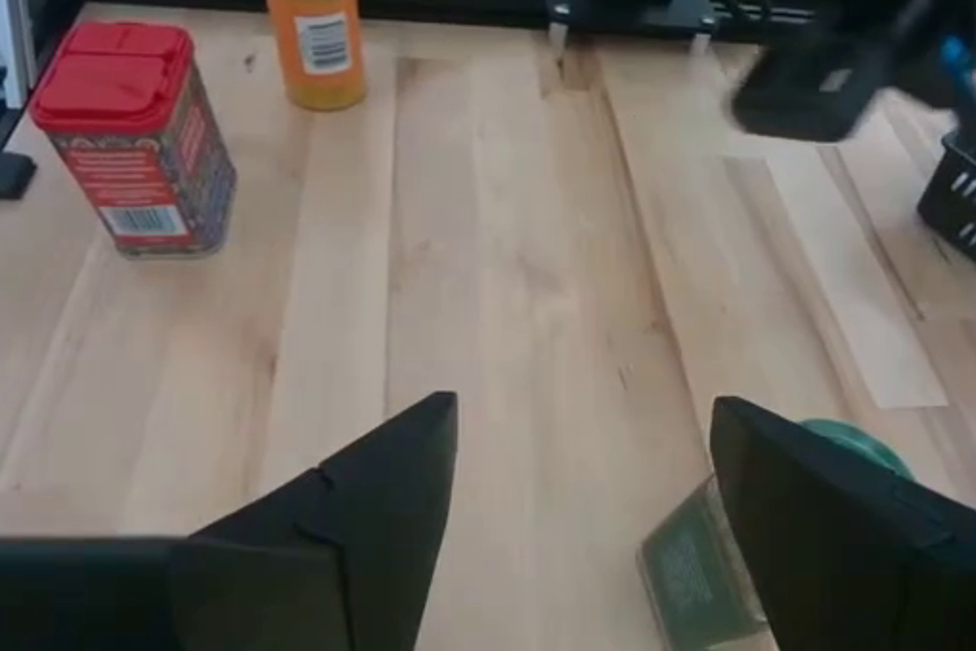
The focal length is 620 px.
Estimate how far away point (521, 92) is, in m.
0.401
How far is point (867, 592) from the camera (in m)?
0.064
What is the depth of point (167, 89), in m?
0.245
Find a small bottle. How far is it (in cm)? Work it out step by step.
Pixel: (320, 79)
Edges: (276, 38), (358, 30)
Size in pixels = sqrt((358 - 276)**2 + (38 - 30)**2) = 82 px
Actual size ~ 4.3 cm
Depth = focal length * actual size / size in pixels = 620 * 4.3 / 82 = 32.5 cm
